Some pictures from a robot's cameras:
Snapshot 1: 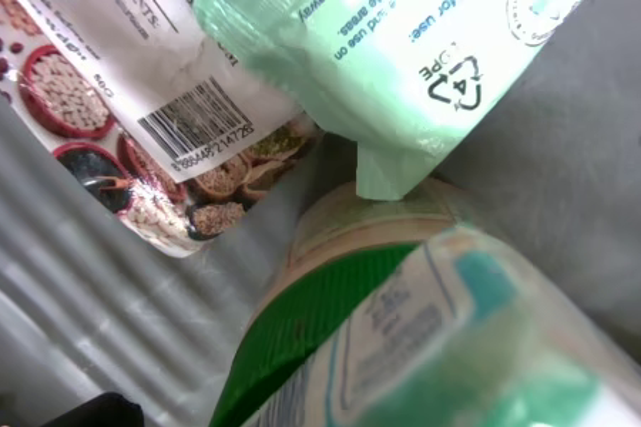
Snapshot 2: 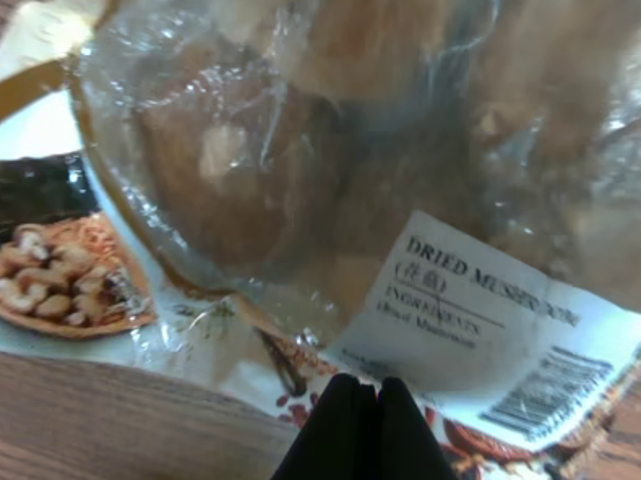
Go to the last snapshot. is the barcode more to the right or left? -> Right
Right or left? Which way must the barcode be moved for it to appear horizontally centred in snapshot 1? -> Right
